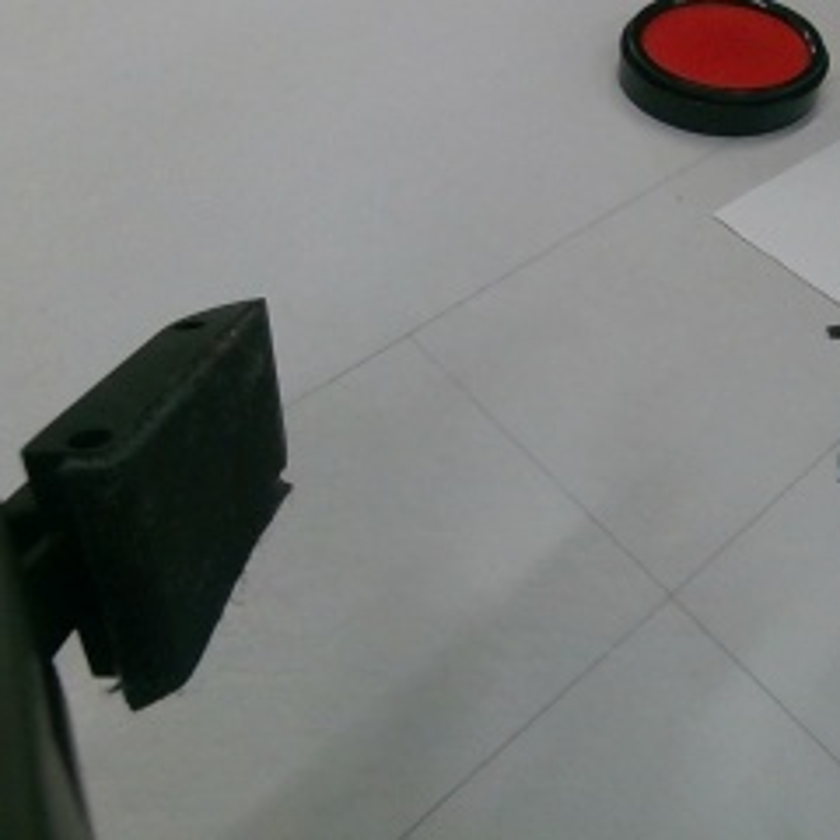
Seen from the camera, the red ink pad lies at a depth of twenty-five centimetres.
